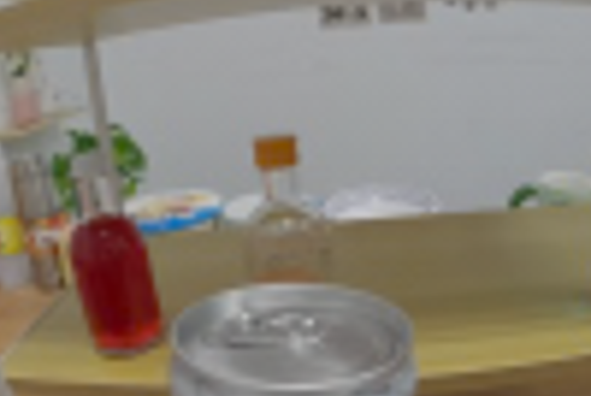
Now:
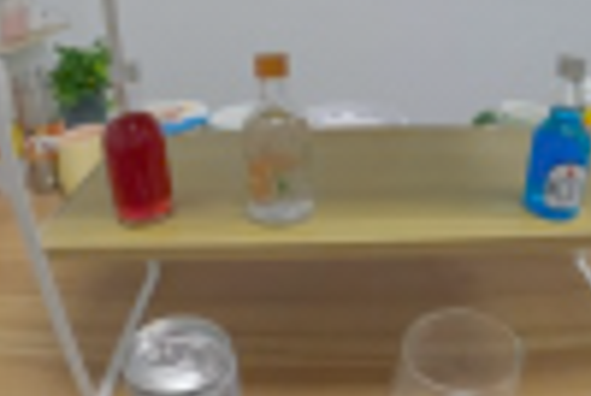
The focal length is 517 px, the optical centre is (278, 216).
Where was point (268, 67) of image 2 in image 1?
[273, 155]
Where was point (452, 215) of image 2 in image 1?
[515, 330]
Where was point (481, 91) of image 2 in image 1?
[509, 162]
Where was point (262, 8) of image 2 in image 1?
[282, 89]
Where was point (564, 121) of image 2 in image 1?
out of view
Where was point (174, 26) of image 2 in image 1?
[193, 110]
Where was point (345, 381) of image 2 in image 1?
out of view
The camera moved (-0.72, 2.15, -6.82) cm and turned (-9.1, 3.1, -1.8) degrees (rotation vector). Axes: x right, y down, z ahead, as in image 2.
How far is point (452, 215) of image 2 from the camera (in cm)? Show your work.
In image 1: (515, 330)
Lens distortion: too large to triangulate
Depth ≈ 30.3 cm
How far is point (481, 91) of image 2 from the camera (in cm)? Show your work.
In image 1: (509, 162)
Lens distortion: too large to triangulate
Depth ≈ 202.2 cm
